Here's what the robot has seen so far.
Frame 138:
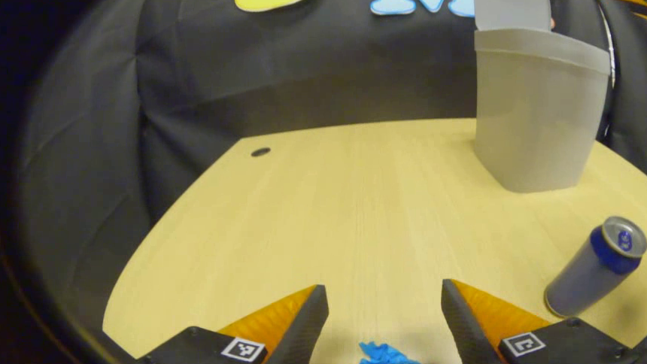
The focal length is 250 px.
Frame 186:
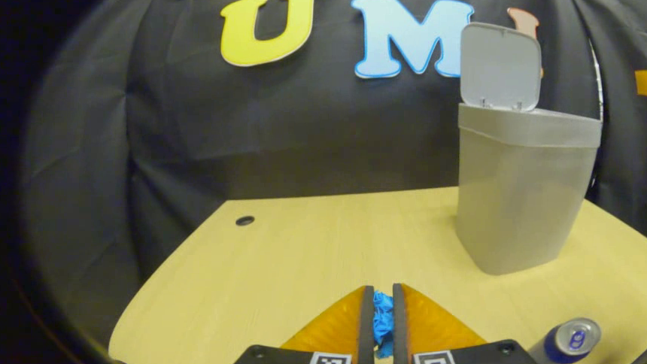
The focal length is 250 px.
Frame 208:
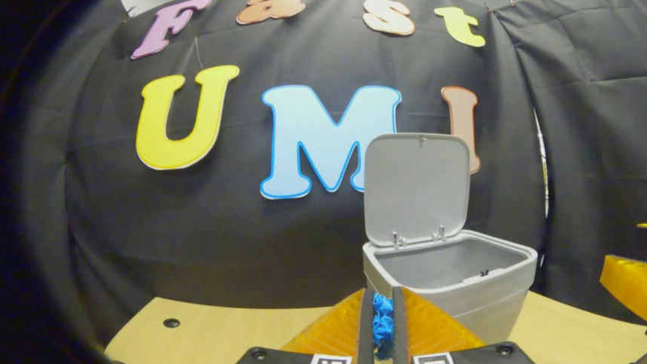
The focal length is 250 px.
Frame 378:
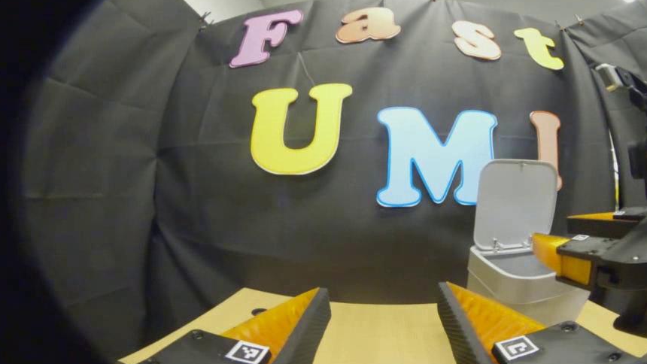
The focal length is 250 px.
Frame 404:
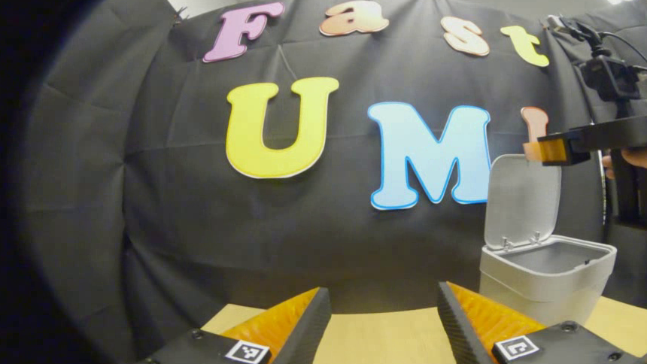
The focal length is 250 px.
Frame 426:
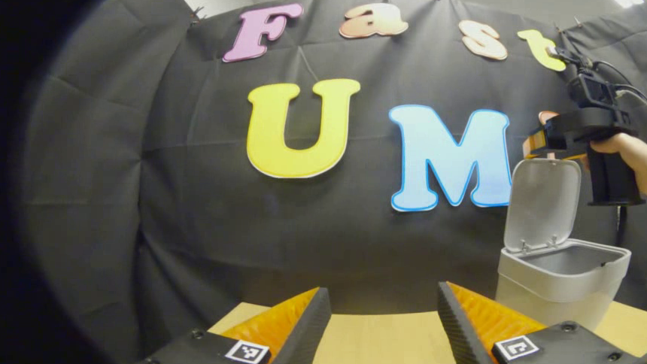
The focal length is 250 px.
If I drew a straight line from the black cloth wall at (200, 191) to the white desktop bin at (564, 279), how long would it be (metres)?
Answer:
0.984 meters
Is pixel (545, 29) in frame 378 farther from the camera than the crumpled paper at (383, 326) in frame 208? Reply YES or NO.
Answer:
YES
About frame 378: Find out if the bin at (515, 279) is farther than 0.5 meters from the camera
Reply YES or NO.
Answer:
NO
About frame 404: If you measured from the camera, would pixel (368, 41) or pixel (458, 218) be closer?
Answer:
pixel (458, 218)
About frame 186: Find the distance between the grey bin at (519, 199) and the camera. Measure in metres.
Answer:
0.264 meters
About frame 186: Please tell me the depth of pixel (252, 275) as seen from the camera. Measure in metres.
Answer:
0.434 meters
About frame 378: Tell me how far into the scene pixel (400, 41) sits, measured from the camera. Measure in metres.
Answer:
0.787 meters
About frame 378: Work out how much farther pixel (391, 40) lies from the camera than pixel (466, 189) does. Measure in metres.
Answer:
0.125 meters
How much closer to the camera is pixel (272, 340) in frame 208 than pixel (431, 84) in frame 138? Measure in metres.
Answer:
0.171 meters
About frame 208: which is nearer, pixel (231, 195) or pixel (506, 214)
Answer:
pixel (231, 195)
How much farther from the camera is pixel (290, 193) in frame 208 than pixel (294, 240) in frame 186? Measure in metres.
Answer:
0.124 meters
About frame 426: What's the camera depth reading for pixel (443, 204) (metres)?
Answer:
0.641 meters
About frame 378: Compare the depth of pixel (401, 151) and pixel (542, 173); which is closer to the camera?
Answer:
pixel (542, 173)
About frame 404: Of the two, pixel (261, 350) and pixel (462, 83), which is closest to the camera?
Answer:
pixel (261, 350)
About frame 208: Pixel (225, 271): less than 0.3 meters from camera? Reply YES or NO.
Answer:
NO
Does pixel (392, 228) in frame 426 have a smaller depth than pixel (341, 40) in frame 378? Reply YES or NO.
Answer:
YES
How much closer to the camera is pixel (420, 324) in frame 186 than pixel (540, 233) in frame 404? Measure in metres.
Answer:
0.309 meters
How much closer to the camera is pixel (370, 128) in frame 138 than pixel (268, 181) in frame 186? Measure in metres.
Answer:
0.113 meters
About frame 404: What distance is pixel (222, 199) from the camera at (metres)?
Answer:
0.725 meters
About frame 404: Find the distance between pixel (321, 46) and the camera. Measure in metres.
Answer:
0.773 meters
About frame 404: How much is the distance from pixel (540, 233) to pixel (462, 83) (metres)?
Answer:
0.639 meters
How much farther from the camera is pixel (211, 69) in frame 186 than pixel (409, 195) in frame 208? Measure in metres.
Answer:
0.247 meters
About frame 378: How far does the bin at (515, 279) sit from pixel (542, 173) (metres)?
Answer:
0.345 meters
